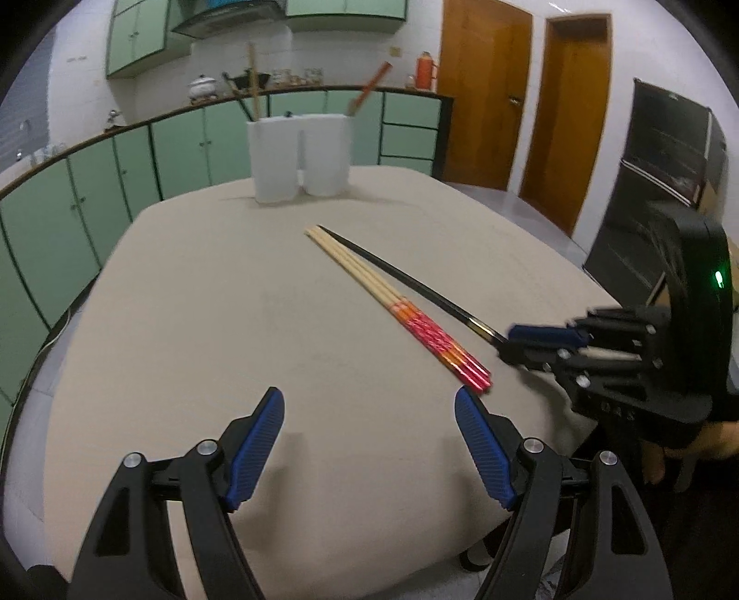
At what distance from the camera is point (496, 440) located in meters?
0.080

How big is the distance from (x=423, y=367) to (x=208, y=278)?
0.198 meters

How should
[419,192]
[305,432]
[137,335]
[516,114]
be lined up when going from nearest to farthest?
[305,432] < [137,335] < [419,192] < [516,114]

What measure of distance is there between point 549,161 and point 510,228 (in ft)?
8.522

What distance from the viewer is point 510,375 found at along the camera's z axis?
0.168m

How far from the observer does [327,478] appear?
11.6 centimetres

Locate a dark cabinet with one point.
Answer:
(665, 162)

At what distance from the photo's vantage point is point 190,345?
0.168 m

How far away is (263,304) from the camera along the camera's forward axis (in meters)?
0.205

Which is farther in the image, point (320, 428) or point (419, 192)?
point (419, 192)

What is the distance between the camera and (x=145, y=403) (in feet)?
0.424

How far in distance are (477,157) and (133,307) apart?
277.7 cm

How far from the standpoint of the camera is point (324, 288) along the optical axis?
223 mm

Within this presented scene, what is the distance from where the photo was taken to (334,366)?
167 mm

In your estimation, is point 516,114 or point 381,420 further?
point 516,114

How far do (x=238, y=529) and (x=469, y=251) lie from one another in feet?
1.007

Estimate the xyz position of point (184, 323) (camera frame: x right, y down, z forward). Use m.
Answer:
(-0.141, 0.007, 0.183)

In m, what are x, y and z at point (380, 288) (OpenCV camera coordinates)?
(0.009, -0.020, 0.221)
